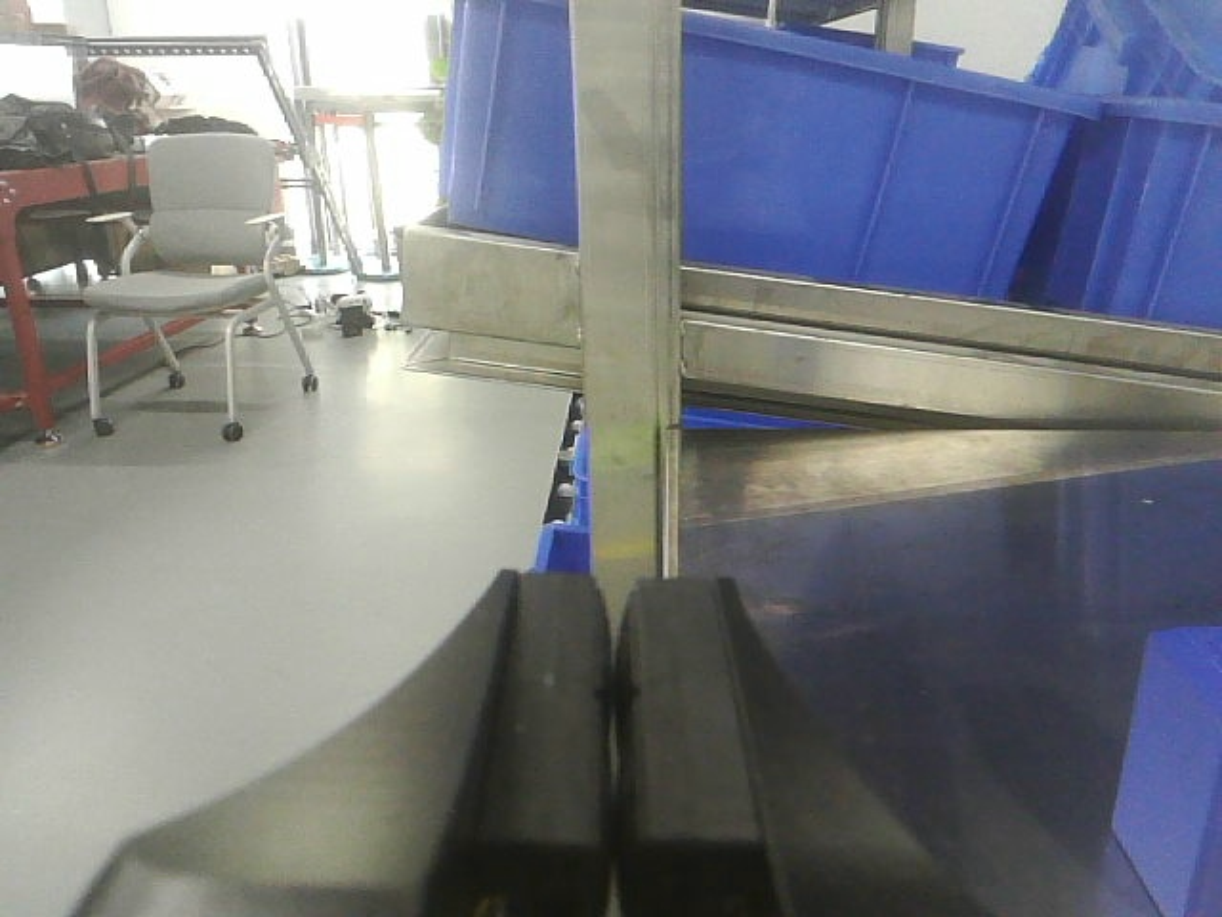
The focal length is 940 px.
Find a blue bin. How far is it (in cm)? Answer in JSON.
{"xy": [1135, 253], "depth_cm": 65.7}
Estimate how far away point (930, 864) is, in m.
0.07
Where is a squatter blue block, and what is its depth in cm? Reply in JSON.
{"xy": [1169, 807], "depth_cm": 25.5}
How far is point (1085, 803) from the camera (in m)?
0.29
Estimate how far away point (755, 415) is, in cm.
63.8
